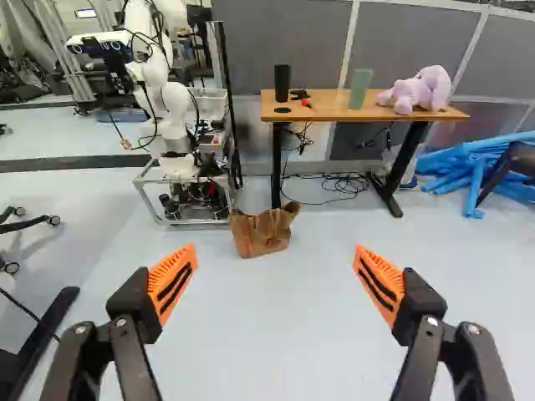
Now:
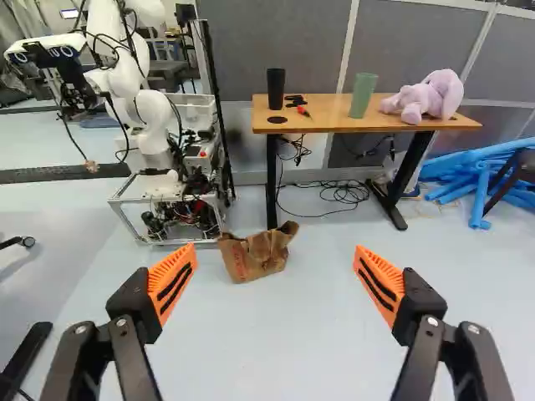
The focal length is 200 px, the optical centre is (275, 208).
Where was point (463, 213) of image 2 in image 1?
[458, 203]
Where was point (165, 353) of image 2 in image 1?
[181, 313]
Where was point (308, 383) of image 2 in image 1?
[306, 340]
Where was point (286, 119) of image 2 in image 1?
[291, 110]
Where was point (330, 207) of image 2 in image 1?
[331, 196]
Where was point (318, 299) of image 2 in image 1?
[316, 273]
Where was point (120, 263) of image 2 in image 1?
[139, 240]
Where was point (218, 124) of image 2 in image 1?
[229, 116]
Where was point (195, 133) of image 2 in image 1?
[207, 124]
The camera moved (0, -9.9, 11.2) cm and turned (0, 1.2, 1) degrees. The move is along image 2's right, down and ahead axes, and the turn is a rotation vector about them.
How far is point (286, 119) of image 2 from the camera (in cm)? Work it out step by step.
In image 1: (291, 110)
Lens distortion: small
Without the rotation = (291, 110) rotated by (0, -1.2, -1) degrees = (285, 110)
Parallax in y = 110 - 119 = -9 px, too small to triangulate
Depth ~ 89.7 cm
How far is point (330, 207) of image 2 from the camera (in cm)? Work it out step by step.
In image 1: (331, 196)
Lens distortion: small
Without the rotation = (331, 196) rotated by (0, -1.2, -1) degrees = (326, 195)
Parallax in y = 195 - 207 = -12 px
Pixels from centre = 195 - 208 = -13 px
Depth = (focal length * move down - pixels from centre * move ahead) / parallax = (200 * (-9.9) - (-13) * 11.2) / (-12) = (-1980 - (-145.6)) / (-12) = -1834.4 / (-12) = 152.9 cm
